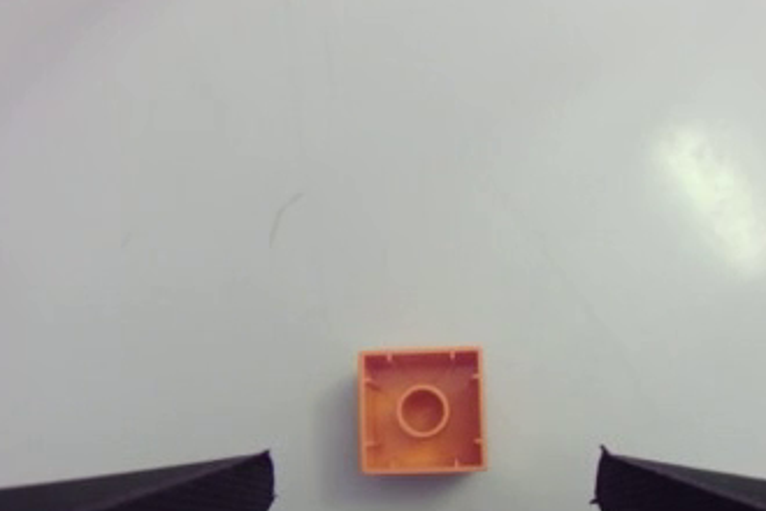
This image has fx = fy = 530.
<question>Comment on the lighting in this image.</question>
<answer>The lighting is fairly even, with a bright reflected glare on the right side.</answer>
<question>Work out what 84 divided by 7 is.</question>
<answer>84 divided by 7 is 12.</answer>
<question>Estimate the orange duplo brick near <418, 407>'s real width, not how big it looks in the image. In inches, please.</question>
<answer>1.3 in</answer>
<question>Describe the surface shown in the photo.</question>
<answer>It is a smooth, glossy, whitish-grey surface with a few faint marks.</answer>
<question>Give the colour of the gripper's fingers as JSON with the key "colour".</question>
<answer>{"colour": "black"}</answer>
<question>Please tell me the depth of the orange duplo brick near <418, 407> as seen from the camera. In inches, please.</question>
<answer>Approximately 5.2 in.</answer>
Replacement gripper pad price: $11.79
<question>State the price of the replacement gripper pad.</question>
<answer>The replacement gripper pad costs $11.79.</answer>
